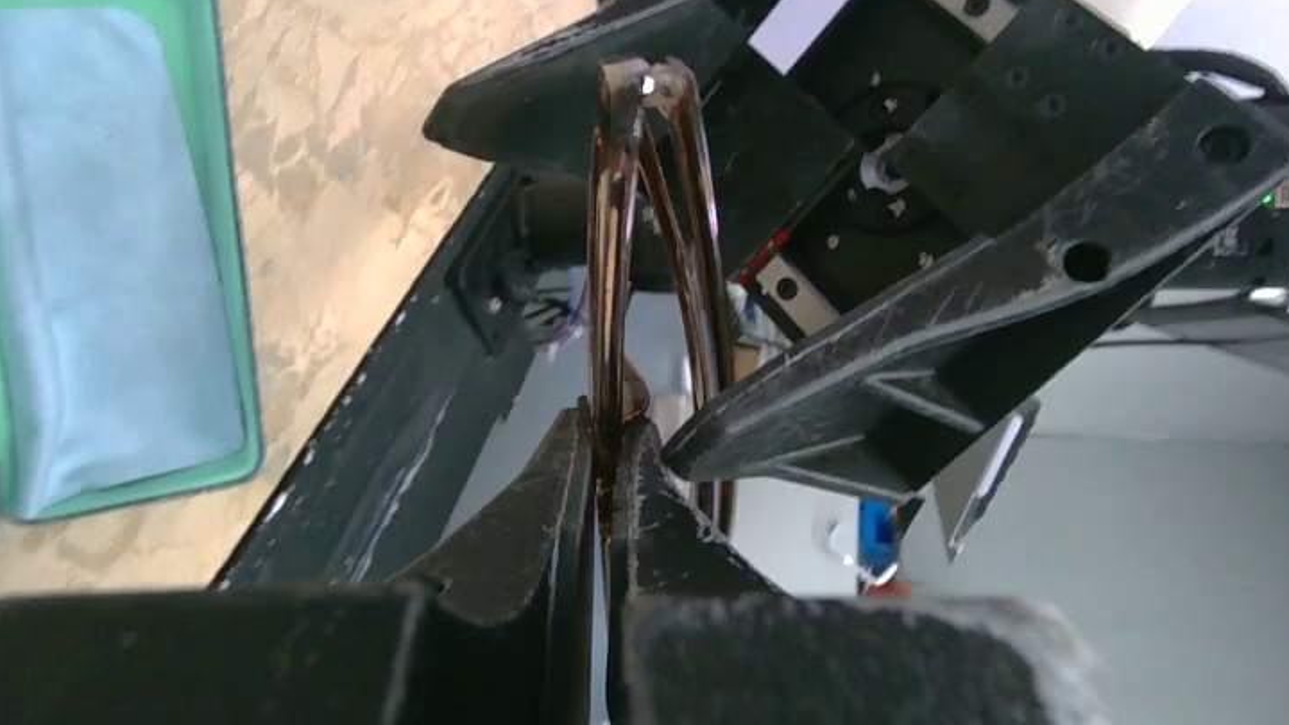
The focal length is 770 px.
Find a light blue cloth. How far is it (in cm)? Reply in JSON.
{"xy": [119, 366], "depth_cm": 22.8}
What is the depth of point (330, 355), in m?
0.35
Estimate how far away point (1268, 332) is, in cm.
68.9
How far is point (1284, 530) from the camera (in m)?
2.59
